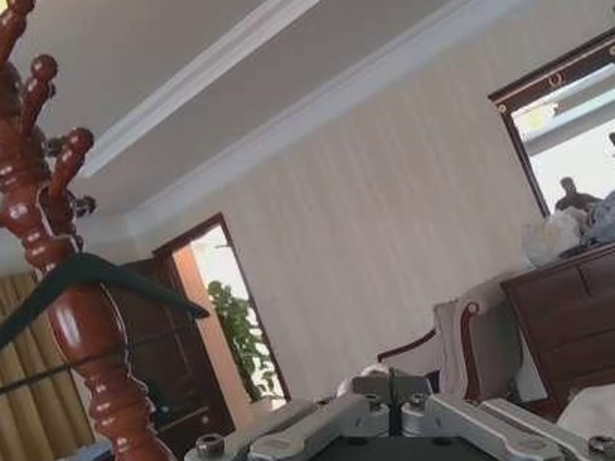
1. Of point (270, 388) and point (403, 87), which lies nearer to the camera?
Point (403, 87).
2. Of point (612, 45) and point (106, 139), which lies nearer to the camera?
Point (612, 45).
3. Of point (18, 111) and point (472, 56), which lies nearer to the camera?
Point (18, 111).
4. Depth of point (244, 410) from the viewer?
551 centimeters.
